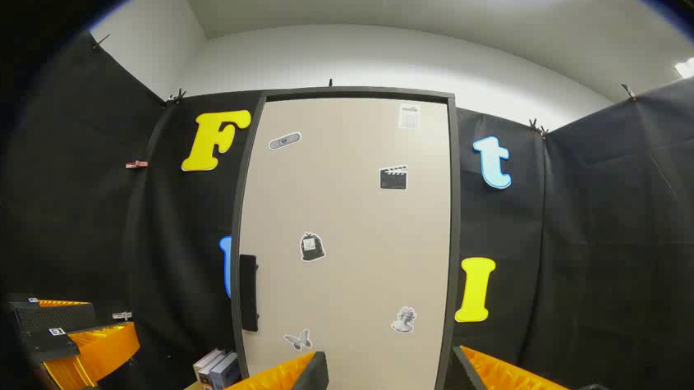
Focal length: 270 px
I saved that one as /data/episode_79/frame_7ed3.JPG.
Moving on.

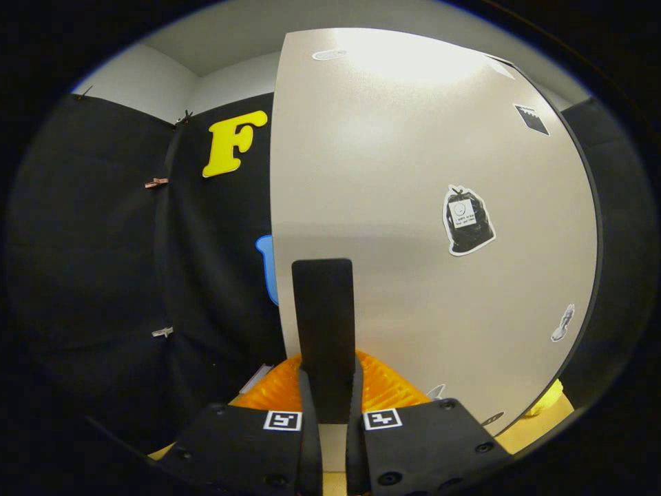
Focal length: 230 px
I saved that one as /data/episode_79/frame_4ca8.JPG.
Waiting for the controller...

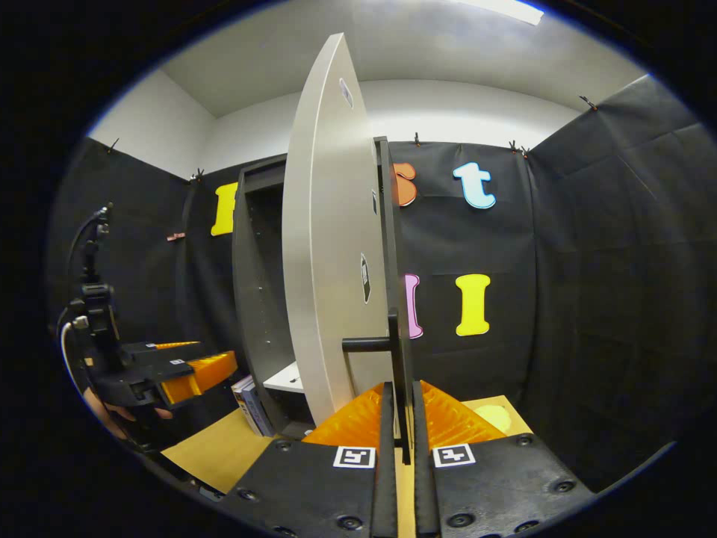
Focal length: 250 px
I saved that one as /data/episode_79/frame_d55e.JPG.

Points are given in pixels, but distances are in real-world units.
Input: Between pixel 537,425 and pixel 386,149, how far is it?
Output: about 53.8 inches
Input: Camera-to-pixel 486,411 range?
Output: about 20.0 inches
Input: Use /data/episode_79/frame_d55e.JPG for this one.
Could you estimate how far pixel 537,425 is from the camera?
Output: about 25.7 inches
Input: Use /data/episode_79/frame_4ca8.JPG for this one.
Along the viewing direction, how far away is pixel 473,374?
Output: about 5.5 inches
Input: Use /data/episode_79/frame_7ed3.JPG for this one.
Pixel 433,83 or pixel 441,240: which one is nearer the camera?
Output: pixel 441,240
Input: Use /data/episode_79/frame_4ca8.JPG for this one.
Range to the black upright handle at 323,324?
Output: about 4.3 inches
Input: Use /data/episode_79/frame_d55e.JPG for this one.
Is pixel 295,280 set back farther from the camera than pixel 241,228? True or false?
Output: false
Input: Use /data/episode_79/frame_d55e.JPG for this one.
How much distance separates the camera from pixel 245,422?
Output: about 24.7 inches
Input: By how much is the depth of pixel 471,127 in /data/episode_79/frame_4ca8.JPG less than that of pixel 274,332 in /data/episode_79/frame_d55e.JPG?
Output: 17.5 inches
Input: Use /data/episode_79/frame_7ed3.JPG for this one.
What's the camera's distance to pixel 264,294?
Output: about 14.2 inches
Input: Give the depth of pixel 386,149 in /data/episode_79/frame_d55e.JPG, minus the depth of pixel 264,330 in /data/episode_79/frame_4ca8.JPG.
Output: -5.1 inches
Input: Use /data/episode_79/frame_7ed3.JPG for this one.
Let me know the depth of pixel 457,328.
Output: about 33.0 inches
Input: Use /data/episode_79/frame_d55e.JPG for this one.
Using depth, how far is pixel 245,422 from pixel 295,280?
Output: about 35.5 inches
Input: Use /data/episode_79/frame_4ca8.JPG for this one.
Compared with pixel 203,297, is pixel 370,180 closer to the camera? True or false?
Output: true
